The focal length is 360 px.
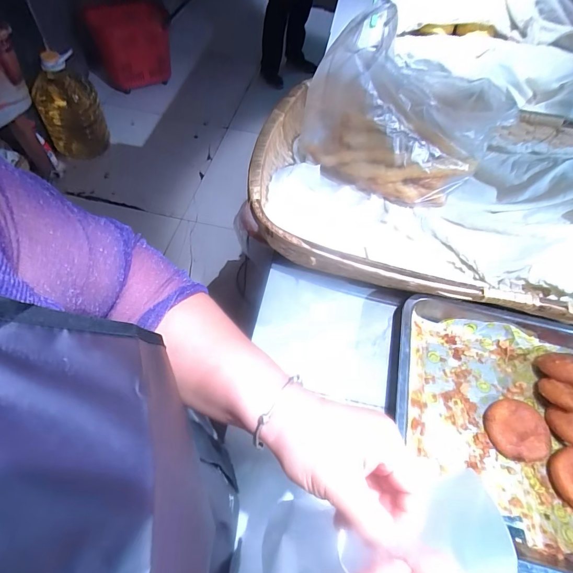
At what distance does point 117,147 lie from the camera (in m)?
2.134

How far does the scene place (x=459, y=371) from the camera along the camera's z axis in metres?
0.574

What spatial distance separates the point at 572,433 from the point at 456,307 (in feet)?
0.734

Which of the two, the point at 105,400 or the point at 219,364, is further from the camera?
the point at 219,364

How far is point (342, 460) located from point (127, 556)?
5.61 inches

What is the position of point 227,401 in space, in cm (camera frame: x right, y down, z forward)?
(-4.5, 8.9, 27.9)

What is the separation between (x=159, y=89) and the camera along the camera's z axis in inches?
94.40

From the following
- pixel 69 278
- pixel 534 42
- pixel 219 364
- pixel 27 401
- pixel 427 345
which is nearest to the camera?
pixel 27 401

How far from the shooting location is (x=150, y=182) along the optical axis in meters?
2.158

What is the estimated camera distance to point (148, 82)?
7.816 feet

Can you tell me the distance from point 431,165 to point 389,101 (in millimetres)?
146

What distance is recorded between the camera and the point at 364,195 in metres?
0.767

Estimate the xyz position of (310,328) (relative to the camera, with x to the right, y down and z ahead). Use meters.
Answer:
(0.042, 0.072, 0.626)

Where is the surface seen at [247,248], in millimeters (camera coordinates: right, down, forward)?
(-142, -138, 1300)

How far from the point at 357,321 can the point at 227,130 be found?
199.1 centimetres

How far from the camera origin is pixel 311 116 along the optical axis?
0.735m

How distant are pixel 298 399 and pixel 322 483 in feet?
0.191

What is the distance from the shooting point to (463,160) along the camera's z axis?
26.61 inches

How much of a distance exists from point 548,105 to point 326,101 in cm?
60.0

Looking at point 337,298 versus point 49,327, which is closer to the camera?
point 49,327

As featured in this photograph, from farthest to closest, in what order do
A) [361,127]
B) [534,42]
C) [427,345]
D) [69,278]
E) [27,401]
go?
[534,42] > [361,127] > [427,345] > [69,278] > [27,401]

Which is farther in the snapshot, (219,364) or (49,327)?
(219,364)

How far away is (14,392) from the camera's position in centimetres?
14.0
